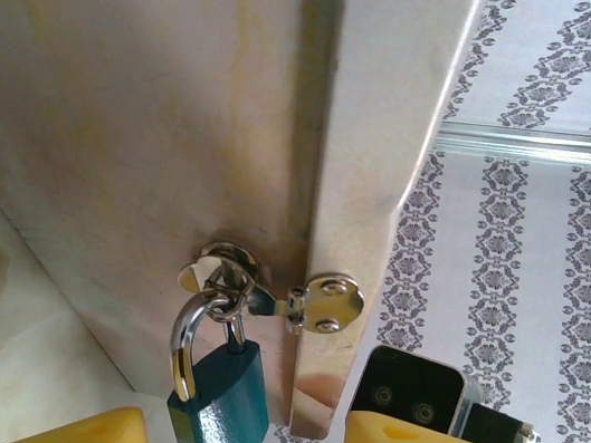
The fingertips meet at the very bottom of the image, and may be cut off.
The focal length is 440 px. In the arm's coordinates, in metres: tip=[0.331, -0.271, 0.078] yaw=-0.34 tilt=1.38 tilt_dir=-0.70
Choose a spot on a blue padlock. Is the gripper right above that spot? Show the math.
Blue padlock: pixel (219, 419)
Where the gripper would land: (243, 431)
Offset right in the picture ≈ -0.003 m
Offset up in the picture ≈ 0.009 m
Picture right, in the arm's axes = (cos(yaw), sin(yaw)) = (cos(-0.34), sin(-0.34)) = (0.943, -0.333)
Picture up, in the arm's axes = (-sin(yaw), cos(yaw)) = (0.333, 0.943)
Move = offset right × picture right + offset up × picture up = -0.003 × (0.943, -0.333) + 0.009 × (0.333, 0.943) = (0.000, 0.009) m
New position = tip + move = (0.331, -0.271) + (0.000, 0.009) = (0.331, -0.262) m
Distance to move = √(0.000² + 0.009²) = 0.009 m
Lined up (within 0.02 m)? 0.009 < 0.02, so yes
